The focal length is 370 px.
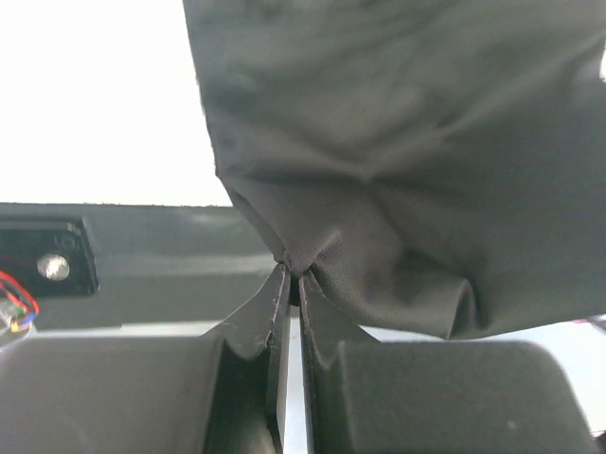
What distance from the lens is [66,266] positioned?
0.856 ft

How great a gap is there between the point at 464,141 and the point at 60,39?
22.9 cm

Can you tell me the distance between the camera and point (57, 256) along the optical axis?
0.836 feet

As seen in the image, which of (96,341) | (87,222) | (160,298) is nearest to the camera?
(96,341)

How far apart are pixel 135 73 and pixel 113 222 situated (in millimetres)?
102

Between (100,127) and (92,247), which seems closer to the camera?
(100,127)

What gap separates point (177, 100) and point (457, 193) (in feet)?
0.58

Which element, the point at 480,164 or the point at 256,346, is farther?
the point at 480,164

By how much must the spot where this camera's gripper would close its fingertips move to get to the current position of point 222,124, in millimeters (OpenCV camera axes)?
(-40, -78, 62)

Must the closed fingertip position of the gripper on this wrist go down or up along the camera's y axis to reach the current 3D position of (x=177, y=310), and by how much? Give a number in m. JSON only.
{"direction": "down", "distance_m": 0.049}

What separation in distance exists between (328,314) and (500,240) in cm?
18.1

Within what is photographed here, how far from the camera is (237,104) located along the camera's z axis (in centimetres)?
20.7

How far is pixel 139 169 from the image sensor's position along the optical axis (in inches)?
9.06

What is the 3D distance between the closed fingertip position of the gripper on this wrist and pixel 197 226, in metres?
0.13

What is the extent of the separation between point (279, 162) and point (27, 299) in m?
0.22

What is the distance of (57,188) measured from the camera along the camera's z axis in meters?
0.23

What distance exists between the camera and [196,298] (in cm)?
30.6

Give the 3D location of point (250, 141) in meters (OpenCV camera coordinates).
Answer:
(-0.026, -0.051, 0.214)

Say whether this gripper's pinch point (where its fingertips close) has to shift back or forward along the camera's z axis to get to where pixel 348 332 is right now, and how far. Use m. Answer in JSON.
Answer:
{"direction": "back", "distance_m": 0.067}

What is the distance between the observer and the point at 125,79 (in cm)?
19.8

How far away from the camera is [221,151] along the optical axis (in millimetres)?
217

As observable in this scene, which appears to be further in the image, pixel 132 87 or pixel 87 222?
pixel 87 222

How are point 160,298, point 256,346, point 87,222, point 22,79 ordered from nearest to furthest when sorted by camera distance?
1. point 256,346
2. point 22,79
3. point 87,222
4. point 160,298

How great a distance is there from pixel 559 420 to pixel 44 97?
0.800ft

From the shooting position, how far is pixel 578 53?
0.21 metres

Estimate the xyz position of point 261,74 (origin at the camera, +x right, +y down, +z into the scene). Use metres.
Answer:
(-0.018, -0.085, 0.202)

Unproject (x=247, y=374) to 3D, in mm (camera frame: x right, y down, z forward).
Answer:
(-7, 21, 55)
